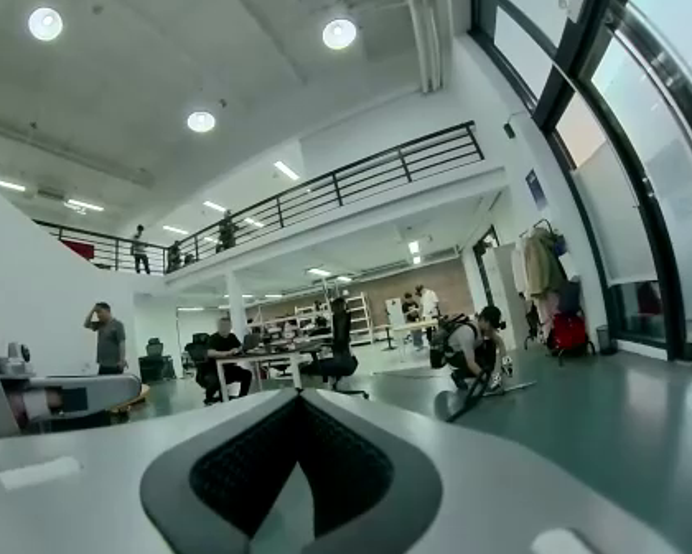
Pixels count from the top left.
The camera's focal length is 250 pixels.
- As seen in the photo, which lies farther from the camera: the spot at 78,221 or the spot at 470,381?
- the spot at 78,221
- Estimate the camera's range to the spot at 99,286.
- 9.0ft
- Which is nearer to us in this shot, the spot at 503,221 or the spot at 488,414?
- the spot at 488,414
- Depth of the spot at 490,353 from the viewer?
- 7.7ft
- distance from the spot at 99,286 to the spot at 490,386?
- 17.4ft
